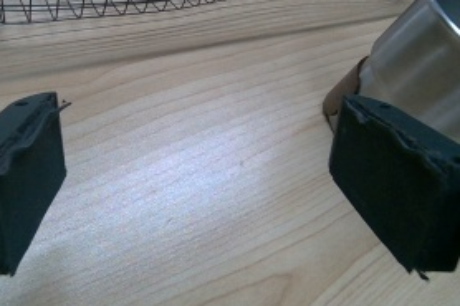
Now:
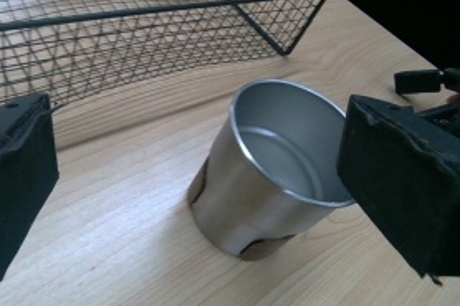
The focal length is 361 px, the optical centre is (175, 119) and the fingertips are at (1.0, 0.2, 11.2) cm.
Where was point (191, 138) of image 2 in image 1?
[317, 57]
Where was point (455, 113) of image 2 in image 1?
out of view
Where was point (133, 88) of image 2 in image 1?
[254, 3]
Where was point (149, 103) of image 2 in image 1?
[272, 19]
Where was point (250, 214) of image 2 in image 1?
[425, 110]
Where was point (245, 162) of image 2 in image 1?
[452, 43]
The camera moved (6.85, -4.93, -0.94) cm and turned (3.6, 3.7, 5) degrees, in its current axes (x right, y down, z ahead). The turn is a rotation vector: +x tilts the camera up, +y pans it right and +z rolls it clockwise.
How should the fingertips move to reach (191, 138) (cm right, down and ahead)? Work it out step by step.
Same point in image 1: (317, 57)
Lens distortion: small
With the camera's turn undone = (317, 57) rotated by (-3.6, -3.7, -5) degrees = (285, 71)
Parallax in x = 285 − 191 = 94 px
Pixels from centre = 285 − 175 = 110 px
Depth = (focal length × move right − pixels from centre × move ahead) ÷ parallax = (361 × 6.85 − 110 × (-0.94)) ÷ 94 = (2472.85 − (-103.4)) ÷ 94 = 2576.25 ÷ 94 = 27.4 cm
Right of the camera = (x − centre x) × depth ÷ focal length = (191 − 175) × 27.4 ÷ 361 = 1.2 cm
Down from the camera = (y − centre y) × depth ÷ focal length = (138 − 119) × 27.4 ÷ 361 = 1.4 cm
Offset = (right, down, depth) − fingertips = (1.2, 1.4, 27.4) − (1.0, 0.2, 11.2) = (0.2, 1.2, 16.2) cm
Would closing now pinch that exact spot? no
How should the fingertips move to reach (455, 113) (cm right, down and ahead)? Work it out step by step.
Same point in image 1: out of view, so can't triangulate
Estimated depth ≈ 27.6 cm
Right of the camera ≈ 21.7 cm
Down from the camera ≈ -0.5 cm
Offset = (right, down, depth) − fingertips = (21.7, -0.5, 27.6) − (1.0, 0.2, 11.2) = (20.7, -0.7, 16.4) cm
Would closing now pinch that exact spot? no
